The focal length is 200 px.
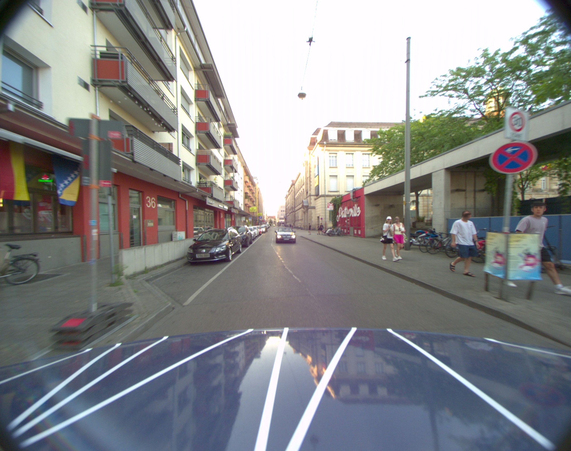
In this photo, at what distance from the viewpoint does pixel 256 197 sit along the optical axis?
74666mm

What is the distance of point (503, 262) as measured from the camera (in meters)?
3.74

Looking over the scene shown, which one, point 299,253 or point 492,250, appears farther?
point 299,253

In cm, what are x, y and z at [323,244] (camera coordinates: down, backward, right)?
(134, -1575, 292)

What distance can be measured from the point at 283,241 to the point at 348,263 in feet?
28.1

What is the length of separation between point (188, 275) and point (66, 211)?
15.7 ft

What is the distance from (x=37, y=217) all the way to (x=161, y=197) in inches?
235

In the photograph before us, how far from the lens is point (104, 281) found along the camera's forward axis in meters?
5.62

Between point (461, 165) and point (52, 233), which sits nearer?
point (52, 233)

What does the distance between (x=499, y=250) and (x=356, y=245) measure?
10.3m

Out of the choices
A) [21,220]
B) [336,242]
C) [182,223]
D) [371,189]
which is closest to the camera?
[21,220]

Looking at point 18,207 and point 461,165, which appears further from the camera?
point 461,165

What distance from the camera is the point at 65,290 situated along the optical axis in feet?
15.9

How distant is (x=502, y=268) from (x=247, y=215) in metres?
45.6

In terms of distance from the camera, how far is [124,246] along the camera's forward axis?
8.89 metres

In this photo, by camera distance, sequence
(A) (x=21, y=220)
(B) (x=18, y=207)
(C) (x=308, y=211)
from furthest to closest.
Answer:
(C) (x=308, y=211) > (B) (x=18, y=207) > (A) (x=21, y=220)

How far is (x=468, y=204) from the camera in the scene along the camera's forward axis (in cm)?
1091

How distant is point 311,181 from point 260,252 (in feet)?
118

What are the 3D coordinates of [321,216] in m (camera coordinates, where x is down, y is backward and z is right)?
(-2.24, -39.90, 7.00)

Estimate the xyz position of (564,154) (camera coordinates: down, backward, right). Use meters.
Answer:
(-2.69, -7.34, 10.17)

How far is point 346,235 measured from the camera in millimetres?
24454

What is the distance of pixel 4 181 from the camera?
4.76m

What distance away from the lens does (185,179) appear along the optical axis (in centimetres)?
1606
